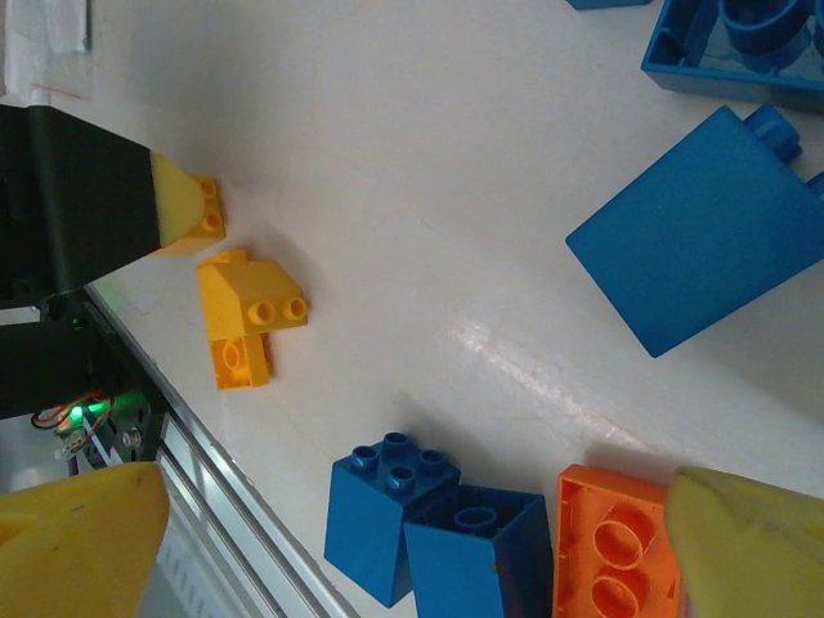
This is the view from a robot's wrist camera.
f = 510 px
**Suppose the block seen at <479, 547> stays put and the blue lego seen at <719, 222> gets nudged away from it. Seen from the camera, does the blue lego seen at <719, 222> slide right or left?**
right

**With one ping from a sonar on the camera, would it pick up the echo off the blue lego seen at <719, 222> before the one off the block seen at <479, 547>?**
yes

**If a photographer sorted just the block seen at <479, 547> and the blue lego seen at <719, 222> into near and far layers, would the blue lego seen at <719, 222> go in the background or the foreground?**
the foreground

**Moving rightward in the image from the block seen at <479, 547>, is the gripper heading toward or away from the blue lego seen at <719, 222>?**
toward

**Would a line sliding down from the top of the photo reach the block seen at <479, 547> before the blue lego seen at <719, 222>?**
no

